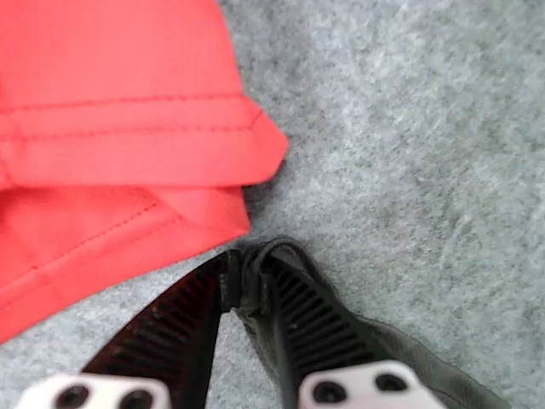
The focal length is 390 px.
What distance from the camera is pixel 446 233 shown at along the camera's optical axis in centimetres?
12.5

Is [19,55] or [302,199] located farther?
[302,199]

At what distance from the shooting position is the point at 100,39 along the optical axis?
0.255ft

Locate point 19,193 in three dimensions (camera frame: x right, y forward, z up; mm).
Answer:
(-65, 104, 1)

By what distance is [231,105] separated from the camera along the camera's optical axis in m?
0.076

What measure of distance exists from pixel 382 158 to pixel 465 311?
6.4cm

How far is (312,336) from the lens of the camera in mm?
89

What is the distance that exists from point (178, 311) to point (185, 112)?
49 millimetres

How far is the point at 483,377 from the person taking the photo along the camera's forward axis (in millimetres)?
144

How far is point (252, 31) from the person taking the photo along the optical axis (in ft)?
0.339

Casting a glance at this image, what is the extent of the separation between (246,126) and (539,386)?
0.156m

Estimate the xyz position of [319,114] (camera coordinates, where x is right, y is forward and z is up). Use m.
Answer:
(0.016, 0.112, 0.024)

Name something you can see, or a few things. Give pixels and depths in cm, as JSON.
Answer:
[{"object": "red shirt", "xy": [111, 128], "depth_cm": 7.7}, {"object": "olive shirt", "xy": [398, 348], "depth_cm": 13.3}]

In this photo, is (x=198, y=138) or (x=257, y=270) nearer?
(x=198, y=138)

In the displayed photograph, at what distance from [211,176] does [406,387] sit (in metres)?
0.054

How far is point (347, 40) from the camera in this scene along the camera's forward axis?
0.346 ft

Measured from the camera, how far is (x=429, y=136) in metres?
0.115

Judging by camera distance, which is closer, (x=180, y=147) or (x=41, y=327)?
(x=180, y=147)
